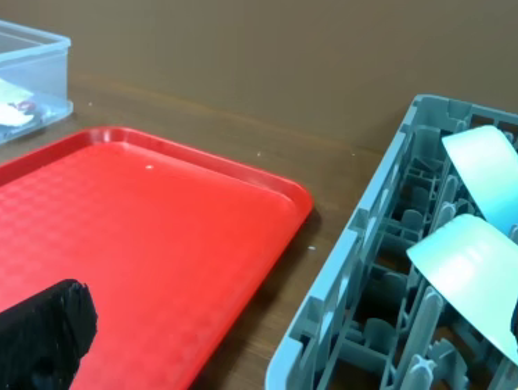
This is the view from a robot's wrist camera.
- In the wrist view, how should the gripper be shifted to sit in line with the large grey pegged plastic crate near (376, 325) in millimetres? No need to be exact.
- Slide 51 millimeters right and 176 millimeters down.
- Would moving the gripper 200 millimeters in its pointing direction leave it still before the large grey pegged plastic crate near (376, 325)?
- no
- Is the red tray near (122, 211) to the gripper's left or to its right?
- Easy: left.
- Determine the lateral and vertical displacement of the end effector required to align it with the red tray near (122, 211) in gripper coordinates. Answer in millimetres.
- Move 173 millimeters left and 169 millimeters down.
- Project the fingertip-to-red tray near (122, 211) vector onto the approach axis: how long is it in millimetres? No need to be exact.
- 287 millimeters.
